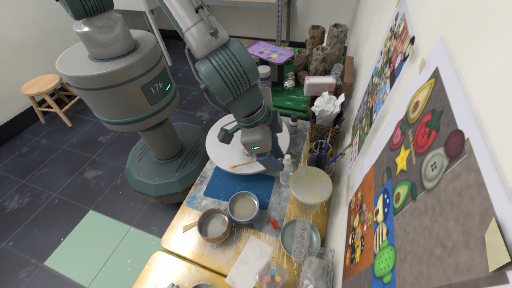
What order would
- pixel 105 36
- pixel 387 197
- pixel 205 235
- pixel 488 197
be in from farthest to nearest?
pixel 105 36 → pixel 205 235 → pixel 387 197 → pixel 488 197

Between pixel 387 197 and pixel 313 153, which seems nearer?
pixel 387 197

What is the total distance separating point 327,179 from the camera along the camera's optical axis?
1.682 ft

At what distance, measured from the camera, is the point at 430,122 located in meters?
0.169

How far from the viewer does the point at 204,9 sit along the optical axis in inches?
11.38

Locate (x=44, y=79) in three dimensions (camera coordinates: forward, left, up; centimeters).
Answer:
(161.7, 161.8, 49.3)

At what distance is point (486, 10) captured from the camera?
0.135 meters

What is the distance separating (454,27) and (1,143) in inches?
99.20

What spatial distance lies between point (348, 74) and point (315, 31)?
397mm

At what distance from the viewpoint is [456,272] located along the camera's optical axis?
0.109m

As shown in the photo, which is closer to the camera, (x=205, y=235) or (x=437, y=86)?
(x=437, y=86)

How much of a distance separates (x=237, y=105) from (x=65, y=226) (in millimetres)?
1397

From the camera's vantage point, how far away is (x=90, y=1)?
605mm

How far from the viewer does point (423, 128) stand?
0.585 ft

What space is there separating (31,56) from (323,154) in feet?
7.611

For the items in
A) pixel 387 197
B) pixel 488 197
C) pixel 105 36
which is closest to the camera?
pixel 488 197

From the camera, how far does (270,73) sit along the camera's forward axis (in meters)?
0.919

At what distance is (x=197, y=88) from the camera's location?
1.928 m

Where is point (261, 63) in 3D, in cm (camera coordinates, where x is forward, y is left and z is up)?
(101.6, -2.6, 38.7)

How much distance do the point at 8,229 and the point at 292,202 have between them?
5.256ft

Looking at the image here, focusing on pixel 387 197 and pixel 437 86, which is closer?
pixel 437 86

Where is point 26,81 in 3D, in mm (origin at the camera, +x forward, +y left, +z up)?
(1654, 1796, 489)

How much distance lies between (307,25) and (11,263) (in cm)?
260.2
